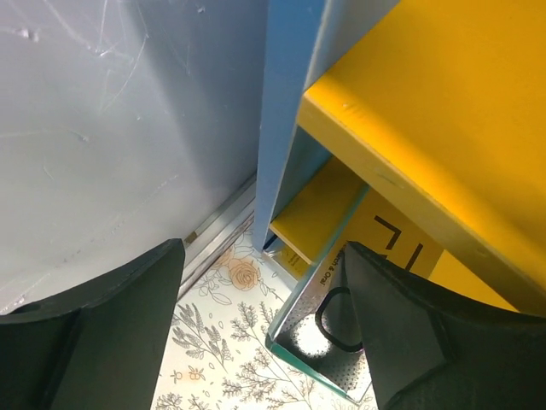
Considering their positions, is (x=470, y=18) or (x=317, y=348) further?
(x=317, y=348)

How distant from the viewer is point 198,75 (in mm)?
163

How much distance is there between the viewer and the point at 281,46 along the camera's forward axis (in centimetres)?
6.5

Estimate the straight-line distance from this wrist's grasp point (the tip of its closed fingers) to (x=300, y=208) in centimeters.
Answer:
5.8

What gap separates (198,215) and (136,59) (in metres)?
0.219

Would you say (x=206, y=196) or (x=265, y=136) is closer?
(x=265, y=136)

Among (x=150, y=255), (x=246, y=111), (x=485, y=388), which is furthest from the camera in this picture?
(x=246, y=111)

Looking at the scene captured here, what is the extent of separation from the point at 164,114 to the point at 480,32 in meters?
0.136

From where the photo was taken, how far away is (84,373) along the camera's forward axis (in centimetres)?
7.1

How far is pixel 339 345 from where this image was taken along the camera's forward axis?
0.469 ft

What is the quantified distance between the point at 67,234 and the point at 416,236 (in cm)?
17.7

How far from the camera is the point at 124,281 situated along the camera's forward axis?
95 mm

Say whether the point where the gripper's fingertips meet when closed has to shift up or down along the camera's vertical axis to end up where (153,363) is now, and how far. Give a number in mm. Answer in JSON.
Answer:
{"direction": "down", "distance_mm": 35}

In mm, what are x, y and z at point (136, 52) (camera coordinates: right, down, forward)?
(-48, -57, 123)

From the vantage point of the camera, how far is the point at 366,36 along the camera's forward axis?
73 mm

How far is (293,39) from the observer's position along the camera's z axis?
0.061 m

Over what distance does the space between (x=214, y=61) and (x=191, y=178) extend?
0.360 feet

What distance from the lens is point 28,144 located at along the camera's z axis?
0.381ft

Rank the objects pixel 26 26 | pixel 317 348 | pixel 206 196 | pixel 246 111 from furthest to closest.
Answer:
1. pixel 206 196
2. pixel 246 111
3. pixel 317 348
4. pixel 26 26

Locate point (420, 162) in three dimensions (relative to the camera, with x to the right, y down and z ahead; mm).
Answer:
(31, -9, 68)

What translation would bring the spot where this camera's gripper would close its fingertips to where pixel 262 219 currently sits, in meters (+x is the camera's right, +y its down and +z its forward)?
(-0.001, -0.011, 0.051)

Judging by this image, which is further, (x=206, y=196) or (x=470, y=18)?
(x=206, y=196)

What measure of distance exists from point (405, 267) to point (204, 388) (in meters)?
0.236

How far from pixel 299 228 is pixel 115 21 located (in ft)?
0.440

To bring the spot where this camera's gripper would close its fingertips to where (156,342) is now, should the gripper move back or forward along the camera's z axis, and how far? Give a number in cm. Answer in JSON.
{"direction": "back", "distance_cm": 3.4}

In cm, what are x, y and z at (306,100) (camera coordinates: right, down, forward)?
(0.9, -2.3, 7.2)

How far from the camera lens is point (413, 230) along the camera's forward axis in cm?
15.6
